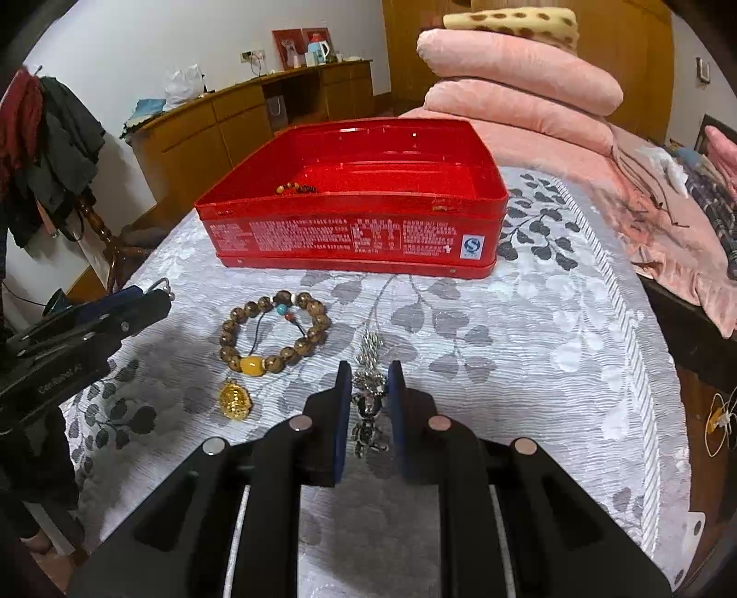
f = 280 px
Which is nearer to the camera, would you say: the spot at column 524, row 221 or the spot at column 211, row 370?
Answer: The spot at column 211, row 370.
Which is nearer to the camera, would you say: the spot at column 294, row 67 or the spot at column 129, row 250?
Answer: The spot at column 129, row 250.
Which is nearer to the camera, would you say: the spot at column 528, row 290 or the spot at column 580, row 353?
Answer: The spot at column 580, row 353.
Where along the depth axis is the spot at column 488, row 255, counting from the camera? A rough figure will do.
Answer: 18 cm.
